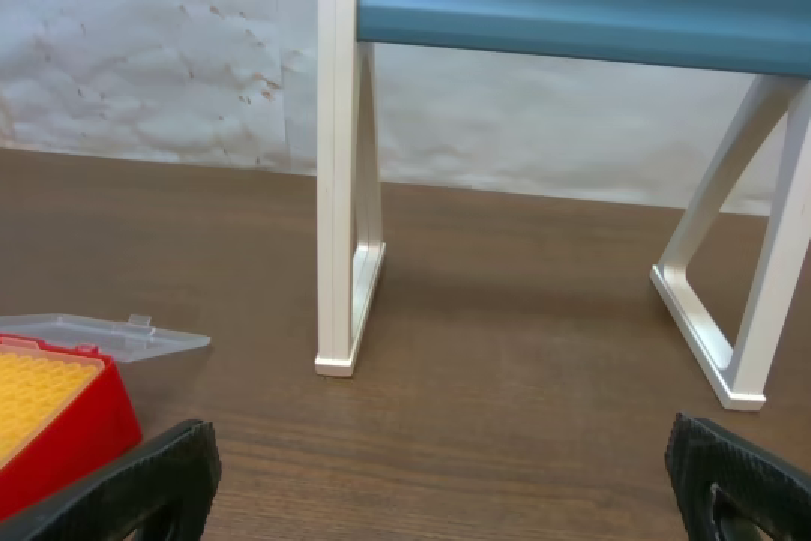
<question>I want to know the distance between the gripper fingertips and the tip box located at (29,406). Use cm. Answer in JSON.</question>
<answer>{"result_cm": 24}</answer>
